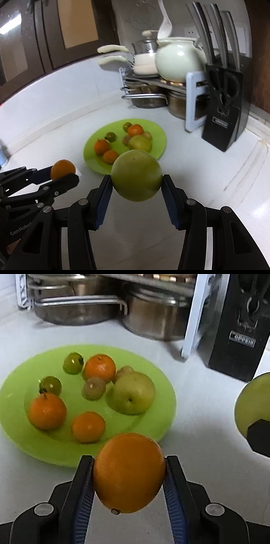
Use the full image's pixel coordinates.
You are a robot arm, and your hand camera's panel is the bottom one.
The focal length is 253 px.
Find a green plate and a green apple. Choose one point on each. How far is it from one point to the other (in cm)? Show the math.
Green plate: pixel (165, 415), depth ~ 28.8 cm
Green apple: pixel (133, 393), depth ~ 27.7 cm
Offset across the image ~ 4.5 cm
Depth offset = 28.8 - 27.7 = 1.1 cm
Distance = sqrt(offset across the image**2 + depth offset**2) = sqrt(4.5**2 + 1.1**2) = 4.6 cm
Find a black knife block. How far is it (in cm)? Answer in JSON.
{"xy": [249, 317], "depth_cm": 33.5}
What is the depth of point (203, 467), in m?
0.258
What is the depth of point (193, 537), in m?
0.069
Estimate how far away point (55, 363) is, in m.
0.356
